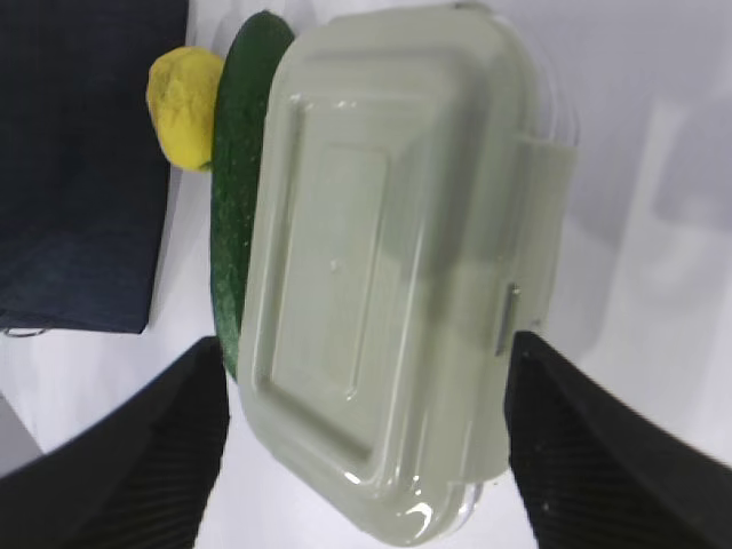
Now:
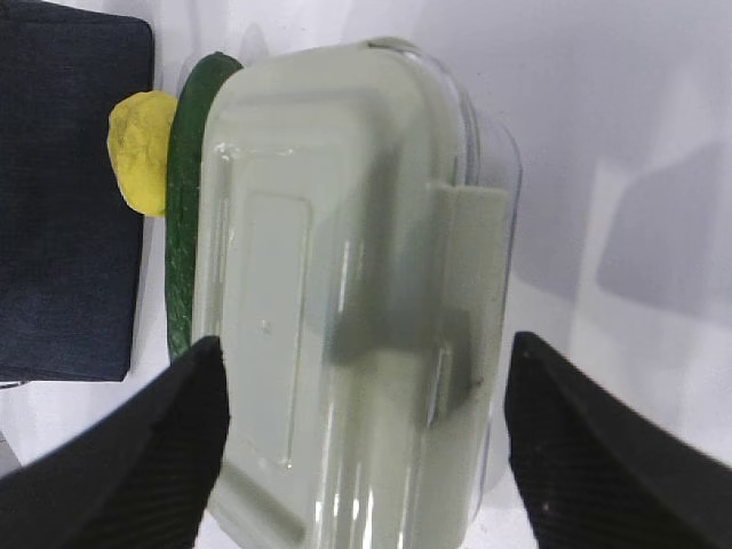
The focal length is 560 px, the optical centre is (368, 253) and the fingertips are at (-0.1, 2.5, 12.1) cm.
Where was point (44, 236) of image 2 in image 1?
[76, 185]
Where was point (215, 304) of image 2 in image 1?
[281, 245]
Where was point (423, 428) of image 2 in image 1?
[489, 356]
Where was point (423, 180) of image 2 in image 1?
[509, 133]
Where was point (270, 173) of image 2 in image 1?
[347, 124]
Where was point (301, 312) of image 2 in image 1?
[374, 255]
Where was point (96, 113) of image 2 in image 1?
[131, 67]
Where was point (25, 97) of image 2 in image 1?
[63, 47]
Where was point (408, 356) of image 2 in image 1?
[480, 296]
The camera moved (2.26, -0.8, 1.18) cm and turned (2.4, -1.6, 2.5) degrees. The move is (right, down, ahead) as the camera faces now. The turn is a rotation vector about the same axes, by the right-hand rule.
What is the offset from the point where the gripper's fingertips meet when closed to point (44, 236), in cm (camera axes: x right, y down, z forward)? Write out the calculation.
Same point in image 1: (76, 185)
Lens distortion: small
With the camera's turn undone = (76, 185) rotated by (-2.4, 1.6, -2.5) degrees = (95, 222)
Parallax in x = 95 - 44 = 51 px
Pixels from centre = 95 - 368 = -273 px
Depth = (focal length · move right - pixels from centre · move ahead) / parallax = (560 · 2.26 - (-273) · 1.18) / 51 = (1265.6 - (-322.14)) / 51 = 1587.74 / 51 = 31.1 cm
Right of the camera ≈ -17.8 cm
Down from the camera ≈ -0.9 cm
Offset = (right, down, depth) - fingertips = (-17.8, -0.9, 31.1) - (-0.1, 2.5, 12.1) = (-17.7, -3.4, 19.0) cm
Would the fingertips close on that exact spot? no
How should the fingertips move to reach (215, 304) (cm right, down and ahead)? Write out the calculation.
Same point in image 1: (281, 245)
Lens distortion: small
With the camera's turn undone = (281, 245) rotated by (-2.4, 1.6, -2.5) degrees = (297, 272)
Parallax in x = 297 - 215 = 82 px
Pixels from centre = 297 - 368 = -71 px
Depth = (focal length · move right - pixels from centre · move ahead) / parallax = (560 · 2.26 - (-71) · 1.18) / 82 = (1265.6 - (-83.78)) / 82 = 1349.38 / 82 = 16.5 cm
Right of the camera = (x - centre x) · depth / focal length = (215 - 368) · 16.5 / 560 = -4.5 cm
Down from the camera = (y - centre y) · depth / focal length = (304 - 253) · 16.5 / 560 = 1.5 cm
Offset = (right, down, depth) - fingertips = (-4.5, 1.5, 16.5) - (-0.1, 2.5, 12.1) = (-4.4, -1.0, 4.4) cm
Would the fingertips close on that exact spot? no
